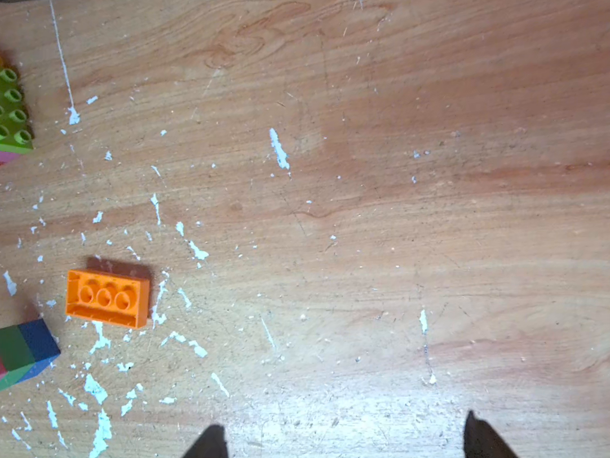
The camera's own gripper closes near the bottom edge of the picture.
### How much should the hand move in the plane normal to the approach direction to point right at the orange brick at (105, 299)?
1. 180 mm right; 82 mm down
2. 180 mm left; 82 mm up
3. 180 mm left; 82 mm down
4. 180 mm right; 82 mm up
3

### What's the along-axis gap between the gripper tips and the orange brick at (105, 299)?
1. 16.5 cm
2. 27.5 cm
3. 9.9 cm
1

